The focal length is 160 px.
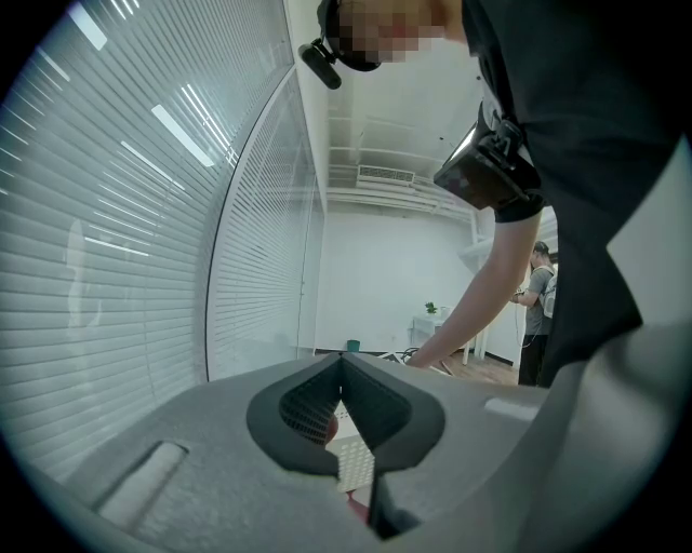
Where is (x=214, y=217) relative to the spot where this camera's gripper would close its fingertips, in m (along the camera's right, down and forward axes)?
(-0.387, -0.222, 0.282)

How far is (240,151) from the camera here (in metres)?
0.450

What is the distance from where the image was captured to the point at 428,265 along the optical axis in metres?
2.891

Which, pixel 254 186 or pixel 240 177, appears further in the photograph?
pixel 254 186

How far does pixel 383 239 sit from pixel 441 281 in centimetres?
139.0

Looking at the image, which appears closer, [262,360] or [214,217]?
[214,217]

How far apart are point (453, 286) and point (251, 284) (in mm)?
3380

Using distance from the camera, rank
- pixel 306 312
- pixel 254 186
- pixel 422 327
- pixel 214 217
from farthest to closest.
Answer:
pixel 422 327 → pixel 306 312 → pixel 254 186 → pixel 214 217

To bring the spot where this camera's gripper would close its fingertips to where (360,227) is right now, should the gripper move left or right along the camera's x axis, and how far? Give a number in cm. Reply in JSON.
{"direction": "right", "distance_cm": 29.6}

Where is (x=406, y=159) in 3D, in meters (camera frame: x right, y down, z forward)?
(1.042, -1.950, 2.323)

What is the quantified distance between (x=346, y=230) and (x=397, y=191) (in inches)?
44.32

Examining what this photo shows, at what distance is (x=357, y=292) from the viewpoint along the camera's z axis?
2782 mm

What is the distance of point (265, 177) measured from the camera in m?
0.688

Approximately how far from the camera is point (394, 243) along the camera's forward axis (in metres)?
2.917

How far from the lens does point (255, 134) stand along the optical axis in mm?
517

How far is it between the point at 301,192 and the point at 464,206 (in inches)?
123.73

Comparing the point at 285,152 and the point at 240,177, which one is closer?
the point at 240,177

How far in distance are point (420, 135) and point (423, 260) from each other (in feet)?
6.914

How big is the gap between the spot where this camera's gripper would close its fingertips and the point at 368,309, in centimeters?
273.2

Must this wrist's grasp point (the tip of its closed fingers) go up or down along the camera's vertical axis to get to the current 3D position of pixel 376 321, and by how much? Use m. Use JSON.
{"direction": "down", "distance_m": 0.753}

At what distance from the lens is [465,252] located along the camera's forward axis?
106.97 inches

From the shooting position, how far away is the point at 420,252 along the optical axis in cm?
291.6

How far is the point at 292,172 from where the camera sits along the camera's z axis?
106.1cm

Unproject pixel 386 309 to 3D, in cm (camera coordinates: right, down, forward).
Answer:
(74.0, 60.5, 276.9)

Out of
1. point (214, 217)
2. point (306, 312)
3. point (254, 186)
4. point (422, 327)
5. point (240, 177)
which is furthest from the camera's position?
point (422, 327)

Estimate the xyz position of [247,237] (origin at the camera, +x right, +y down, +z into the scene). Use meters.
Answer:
(-0.383, -0.150, 0.585)

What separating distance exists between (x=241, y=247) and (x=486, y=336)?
3.885 meters
